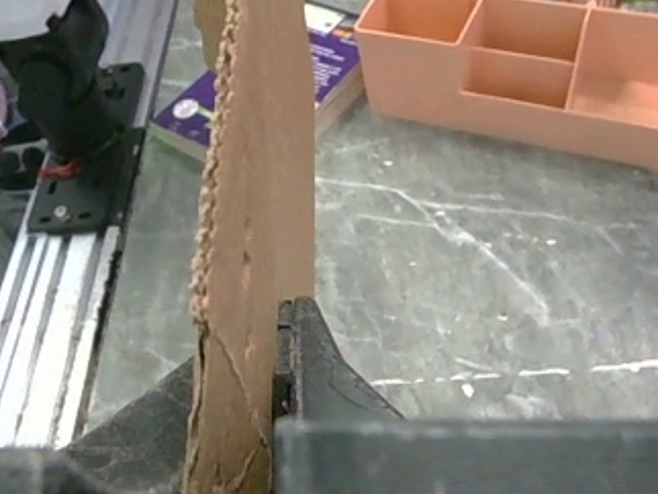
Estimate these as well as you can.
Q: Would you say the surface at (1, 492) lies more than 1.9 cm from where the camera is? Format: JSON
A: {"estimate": true}
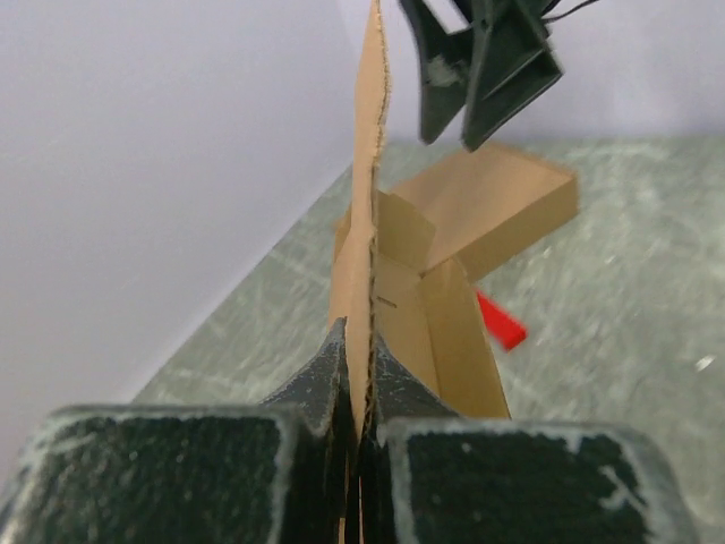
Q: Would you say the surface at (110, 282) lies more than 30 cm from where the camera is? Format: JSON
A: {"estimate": true}
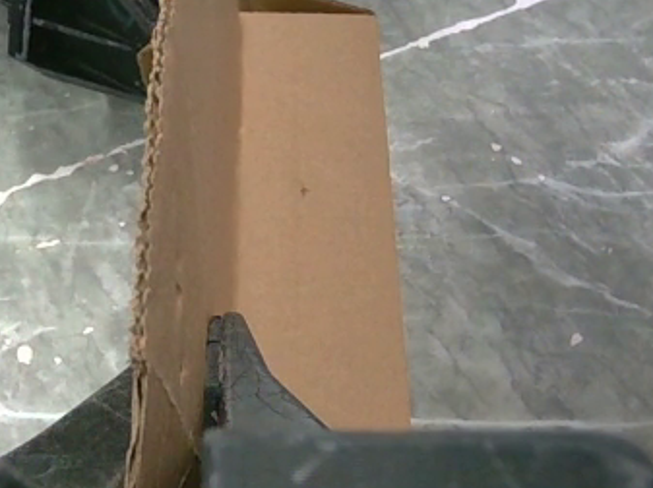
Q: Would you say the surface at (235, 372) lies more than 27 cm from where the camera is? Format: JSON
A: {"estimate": false}
